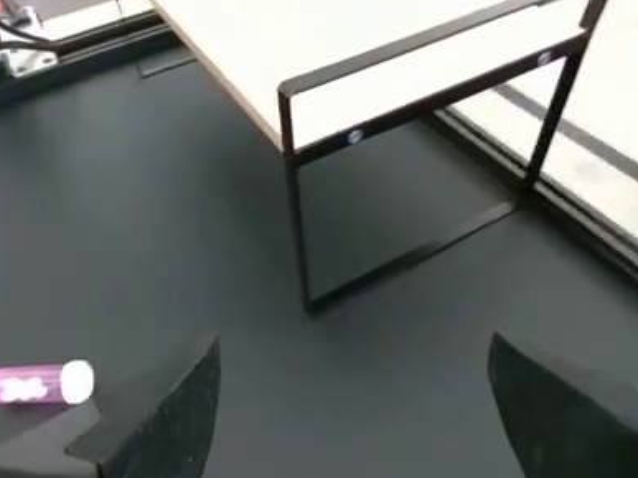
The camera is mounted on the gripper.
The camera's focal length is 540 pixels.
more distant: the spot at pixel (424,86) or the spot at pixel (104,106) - the spot at pixel (104,106)
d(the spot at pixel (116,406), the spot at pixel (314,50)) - 29.4 cm
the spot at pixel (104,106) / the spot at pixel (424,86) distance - 41.1 cm
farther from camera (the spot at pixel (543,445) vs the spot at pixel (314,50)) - the spot at pixel (314,50)
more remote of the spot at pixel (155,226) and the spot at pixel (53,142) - the spot at pixel (53,142)
